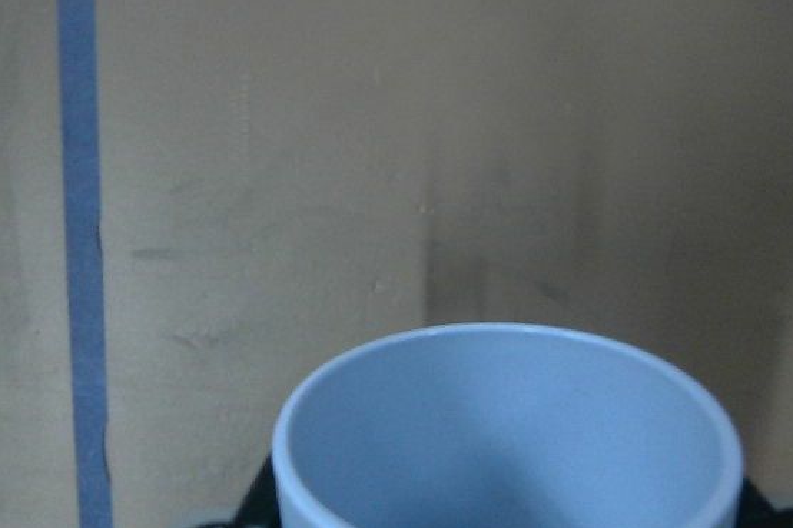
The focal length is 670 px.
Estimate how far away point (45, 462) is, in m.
0.194
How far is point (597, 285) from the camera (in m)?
0.187
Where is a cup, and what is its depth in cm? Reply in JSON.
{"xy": [488, 432], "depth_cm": 15.2}
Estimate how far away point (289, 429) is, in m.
0.127
